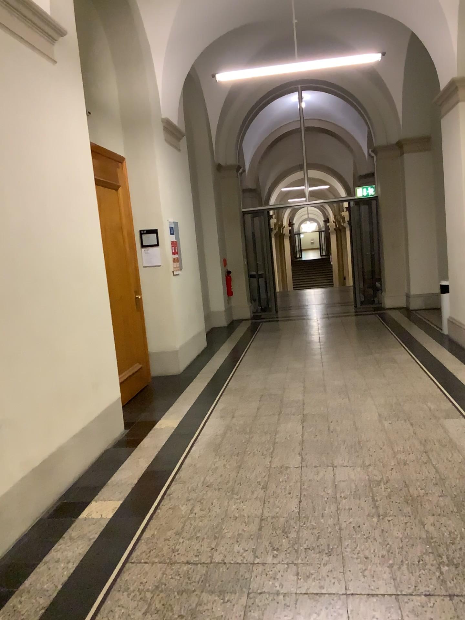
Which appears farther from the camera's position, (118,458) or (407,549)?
(118,458)

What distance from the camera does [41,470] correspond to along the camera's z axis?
9.79ft

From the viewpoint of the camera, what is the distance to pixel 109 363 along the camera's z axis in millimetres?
4047

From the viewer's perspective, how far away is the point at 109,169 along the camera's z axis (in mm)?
4262

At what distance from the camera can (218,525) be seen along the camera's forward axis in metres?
2.68

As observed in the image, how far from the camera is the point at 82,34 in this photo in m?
4.01

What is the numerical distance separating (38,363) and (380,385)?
3.12 metres

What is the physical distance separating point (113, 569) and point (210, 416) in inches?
81.8

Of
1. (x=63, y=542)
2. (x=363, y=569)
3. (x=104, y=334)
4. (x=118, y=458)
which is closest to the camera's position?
(x=363, y=569)

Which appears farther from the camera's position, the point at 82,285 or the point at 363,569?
the point at 82,285

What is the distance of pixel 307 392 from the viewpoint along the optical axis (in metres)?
4.84

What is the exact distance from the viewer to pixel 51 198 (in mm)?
3305

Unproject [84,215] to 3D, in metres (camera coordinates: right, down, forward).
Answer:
(-1.08, -0.64, 3.79)

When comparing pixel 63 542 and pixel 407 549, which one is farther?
pixel 63 542

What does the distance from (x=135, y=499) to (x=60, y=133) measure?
7.96ft

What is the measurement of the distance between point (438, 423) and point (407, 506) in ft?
4.12

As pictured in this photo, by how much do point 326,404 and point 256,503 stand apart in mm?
1732

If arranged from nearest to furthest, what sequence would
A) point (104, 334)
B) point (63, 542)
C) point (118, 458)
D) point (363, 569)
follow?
point (363, 569) < point (63, 542) < point (118, 458) < point (104, 334)

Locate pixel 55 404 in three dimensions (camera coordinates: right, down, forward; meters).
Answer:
(-1.10, 0.63, 3.22)

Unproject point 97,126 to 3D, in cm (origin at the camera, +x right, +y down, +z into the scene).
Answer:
(-109, -144, 419)

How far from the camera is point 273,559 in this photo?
2.36 m

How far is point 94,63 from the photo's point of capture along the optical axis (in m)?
4.21

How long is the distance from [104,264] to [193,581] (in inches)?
120
